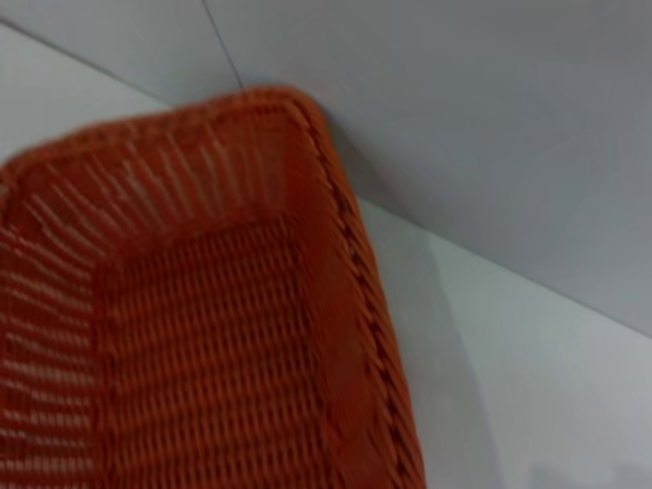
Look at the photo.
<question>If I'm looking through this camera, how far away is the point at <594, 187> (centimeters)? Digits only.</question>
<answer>27.0</answer>
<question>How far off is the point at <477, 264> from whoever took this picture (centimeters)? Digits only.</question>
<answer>39.5</answer>
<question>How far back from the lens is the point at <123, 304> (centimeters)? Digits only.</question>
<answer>43.6</answer>
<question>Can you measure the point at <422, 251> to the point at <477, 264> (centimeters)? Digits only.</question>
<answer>3.6</answer>
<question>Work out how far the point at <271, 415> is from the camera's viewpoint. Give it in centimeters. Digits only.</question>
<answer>38.4</answer>
